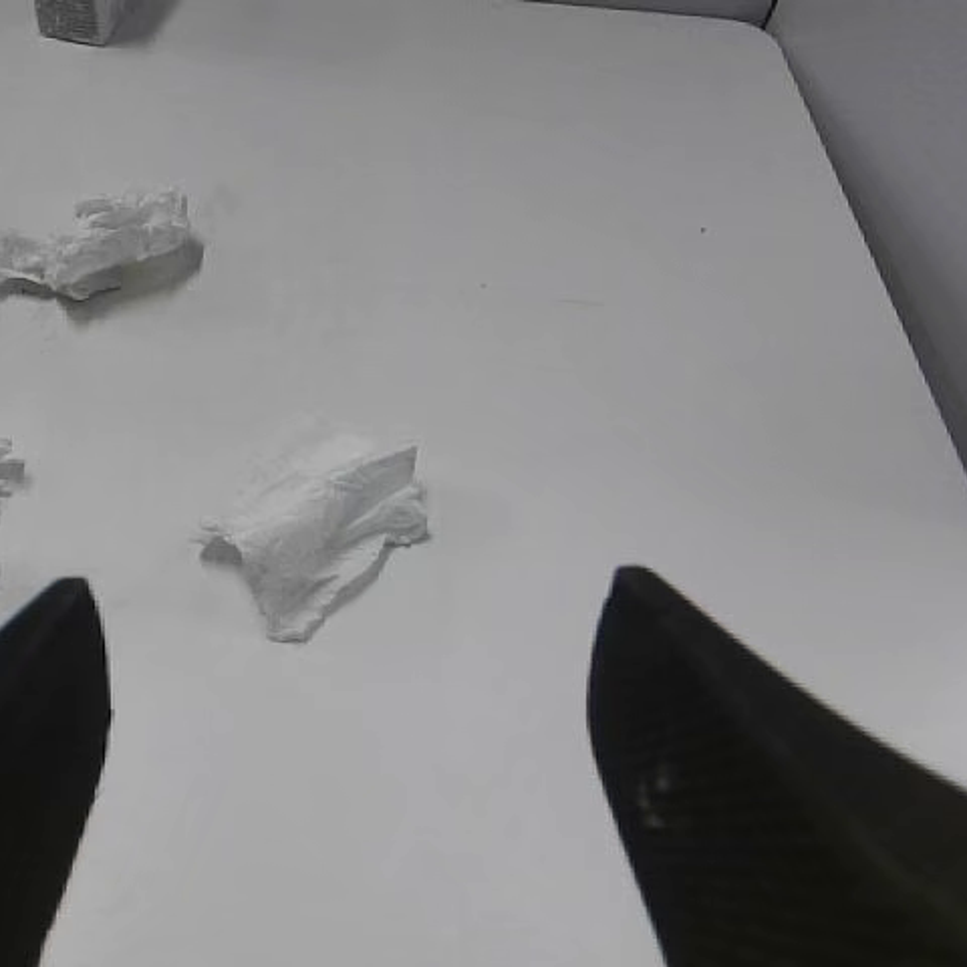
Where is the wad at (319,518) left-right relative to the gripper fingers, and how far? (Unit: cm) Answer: left 1.0
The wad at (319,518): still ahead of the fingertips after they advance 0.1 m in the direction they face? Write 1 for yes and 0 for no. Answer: 1
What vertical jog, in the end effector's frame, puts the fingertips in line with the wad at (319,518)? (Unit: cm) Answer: down 10.1
